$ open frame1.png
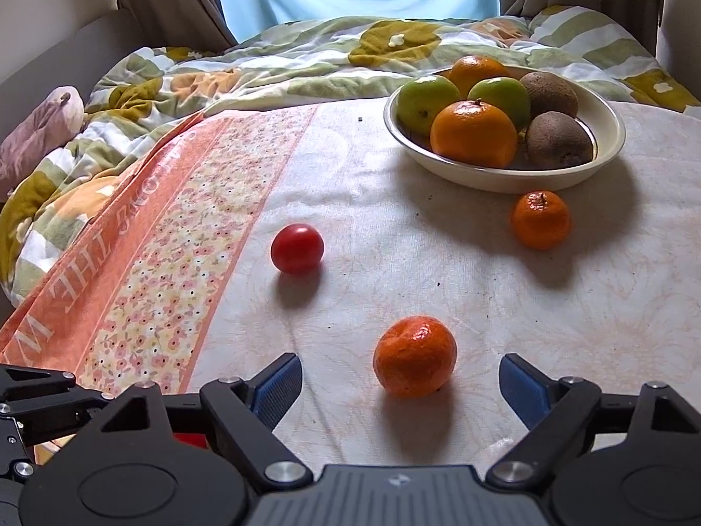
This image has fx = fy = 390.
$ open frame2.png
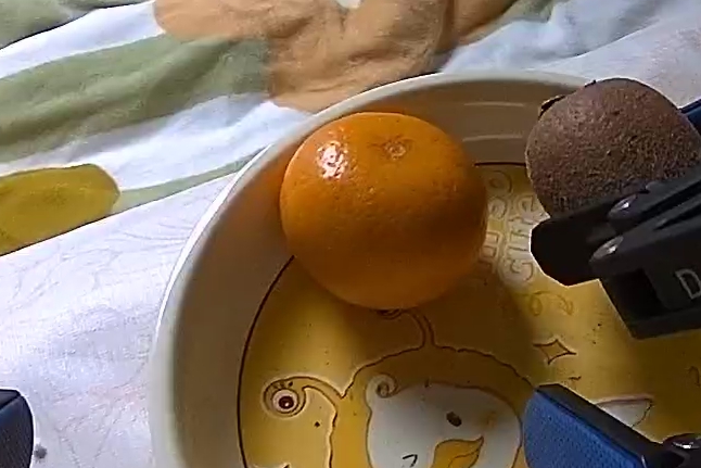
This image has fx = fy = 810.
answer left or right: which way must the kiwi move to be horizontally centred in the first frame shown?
left
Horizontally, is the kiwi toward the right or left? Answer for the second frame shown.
right
